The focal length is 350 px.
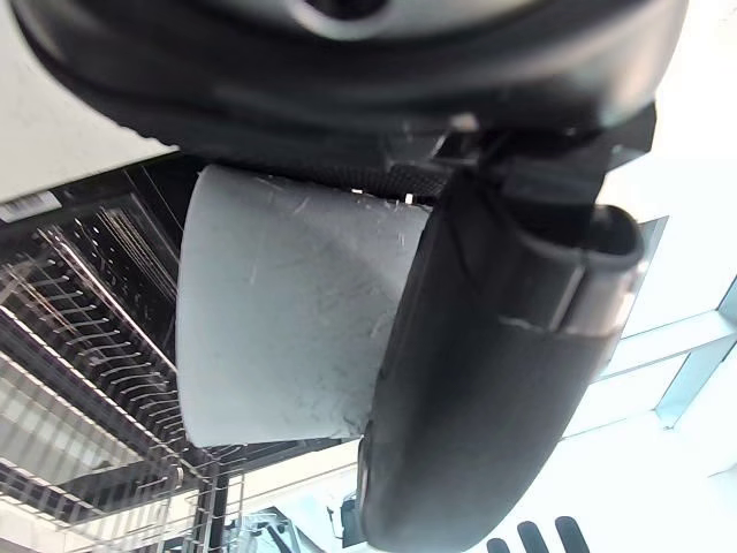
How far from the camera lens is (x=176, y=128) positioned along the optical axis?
52 mm

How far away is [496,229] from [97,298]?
0.55 metres

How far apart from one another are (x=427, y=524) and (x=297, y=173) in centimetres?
8.4

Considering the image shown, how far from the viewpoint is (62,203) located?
35.8 cm

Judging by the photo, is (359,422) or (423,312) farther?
(359,422)

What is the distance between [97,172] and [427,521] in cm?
43.5

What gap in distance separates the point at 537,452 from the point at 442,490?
0.02m

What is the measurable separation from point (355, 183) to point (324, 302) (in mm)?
28

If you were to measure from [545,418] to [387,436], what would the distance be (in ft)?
0.10

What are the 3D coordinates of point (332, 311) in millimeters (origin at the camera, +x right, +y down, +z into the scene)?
(-12, 5, 81)

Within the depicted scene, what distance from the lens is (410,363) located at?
63mm

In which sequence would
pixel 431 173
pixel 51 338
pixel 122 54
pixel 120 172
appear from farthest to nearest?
1. pixel 51 338
2. pixel 120 172
3. pixel 431 173
4. pixel 122 54

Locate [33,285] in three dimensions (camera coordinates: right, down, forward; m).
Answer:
(-0.413, -0.006, 0.408)

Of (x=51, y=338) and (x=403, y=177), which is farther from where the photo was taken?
(x=51, y=338)

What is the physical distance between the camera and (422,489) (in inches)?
2.78

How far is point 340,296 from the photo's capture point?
0.08 m

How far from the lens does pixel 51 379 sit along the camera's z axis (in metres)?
0.48

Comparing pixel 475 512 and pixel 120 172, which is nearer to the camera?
pixel 475 512

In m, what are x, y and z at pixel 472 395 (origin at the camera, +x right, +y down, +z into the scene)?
(0.015, 0.017, 0.057)

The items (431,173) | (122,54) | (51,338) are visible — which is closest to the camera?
(122,54)

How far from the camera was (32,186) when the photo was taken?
0.34m

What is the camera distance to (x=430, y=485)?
0.07 m

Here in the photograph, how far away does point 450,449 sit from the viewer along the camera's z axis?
0.06m
